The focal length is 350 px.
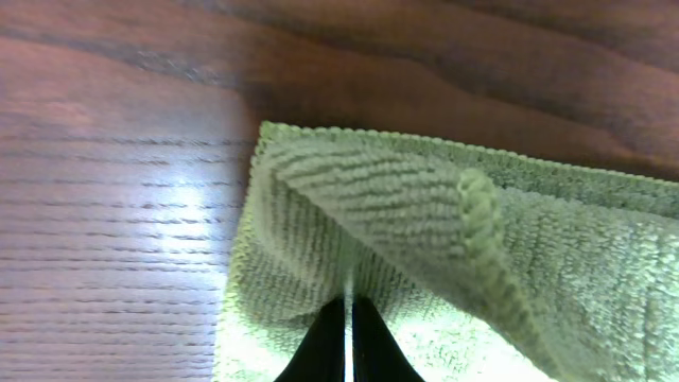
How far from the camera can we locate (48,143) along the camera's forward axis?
0.251 feet

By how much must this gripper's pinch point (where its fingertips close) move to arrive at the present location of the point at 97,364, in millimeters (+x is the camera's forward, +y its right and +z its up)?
(5, -71, -17)

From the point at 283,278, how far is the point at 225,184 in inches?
1.12

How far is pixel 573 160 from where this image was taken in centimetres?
8.9

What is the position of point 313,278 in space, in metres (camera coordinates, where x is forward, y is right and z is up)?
(0.089, -0.007, -0.022)

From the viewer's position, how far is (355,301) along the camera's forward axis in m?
0.087

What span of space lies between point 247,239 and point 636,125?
0.103 m

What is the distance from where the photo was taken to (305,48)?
0.074m

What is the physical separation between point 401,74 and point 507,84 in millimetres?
26

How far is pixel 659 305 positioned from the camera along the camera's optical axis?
98 millimetres

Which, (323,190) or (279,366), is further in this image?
(279,366)

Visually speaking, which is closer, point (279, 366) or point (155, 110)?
point (155, 110)

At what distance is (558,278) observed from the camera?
0.092 metres

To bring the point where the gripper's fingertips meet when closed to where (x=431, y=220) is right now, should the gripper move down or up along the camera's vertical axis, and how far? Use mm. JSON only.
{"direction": "up", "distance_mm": 27}

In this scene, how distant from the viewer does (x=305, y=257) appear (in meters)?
0.086

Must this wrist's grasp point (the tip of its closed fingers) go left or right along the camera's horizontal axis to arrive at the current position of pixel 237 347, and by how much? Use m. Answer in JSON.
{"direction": "left", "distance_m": 0.030}

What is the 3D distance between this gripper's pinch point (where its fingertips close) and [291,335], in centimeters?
1.5

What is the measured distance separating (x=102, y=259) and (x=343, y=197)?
65 millimetres

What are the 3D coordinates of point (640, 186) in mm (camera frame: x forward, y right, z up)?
(92, 80, 2)

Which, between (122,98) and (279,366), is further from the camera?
(279,366)

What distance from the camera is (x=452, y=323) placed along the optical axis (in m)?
0.100

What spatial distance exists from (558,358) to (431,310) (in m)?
0.038

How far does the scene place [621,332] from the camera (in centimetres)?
10.1

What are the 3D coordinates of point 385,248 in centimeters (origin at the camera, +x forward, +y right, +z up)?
(8.3, 1.0, -1.4)

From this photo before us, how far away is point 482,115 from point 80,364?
131mm
